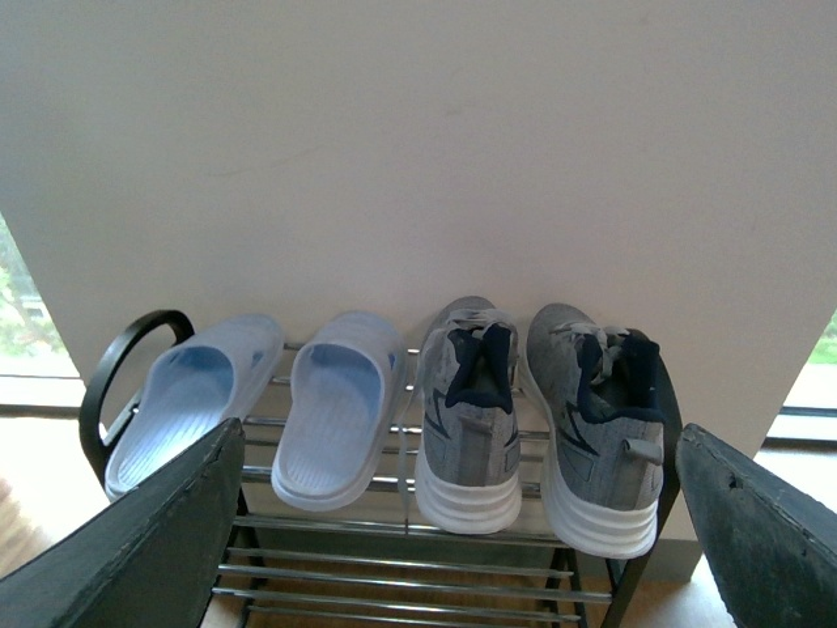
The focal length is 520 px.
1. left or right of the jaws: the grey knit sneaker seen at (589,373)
Right
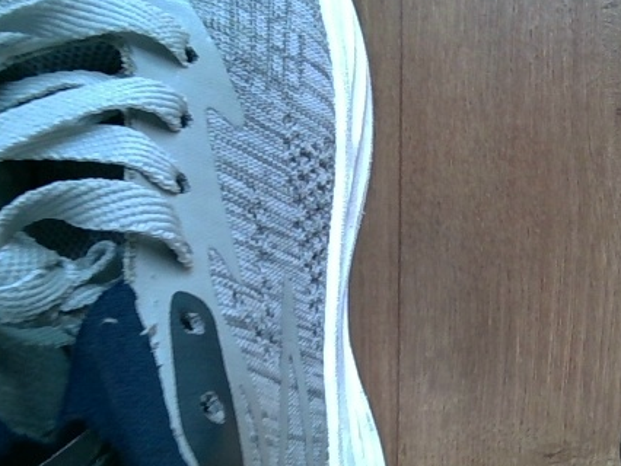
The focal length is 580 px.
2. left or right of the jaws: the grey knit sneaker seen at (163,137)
Left
